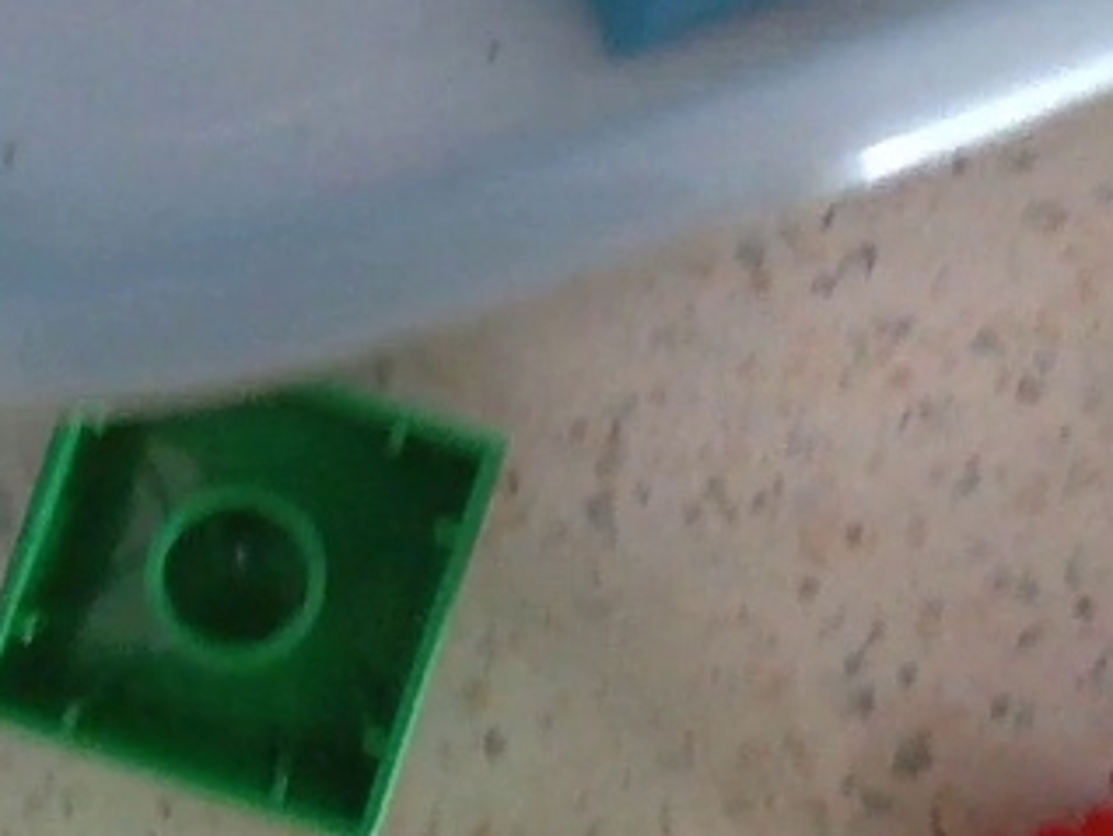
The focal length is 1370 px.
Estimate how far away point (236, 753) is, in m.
0.103
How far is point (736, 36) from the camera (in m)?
0.121
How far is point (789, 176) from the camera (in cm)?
5.8
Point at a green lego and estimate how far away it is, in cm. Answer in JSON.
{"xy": [232, 585], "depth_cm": 10.5}
